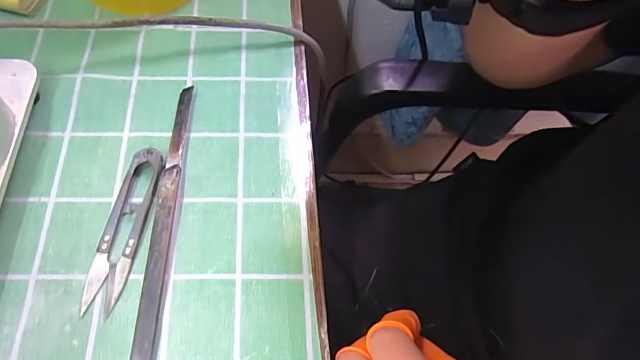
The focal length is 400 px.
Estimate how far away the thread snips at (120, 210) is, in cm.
23.3
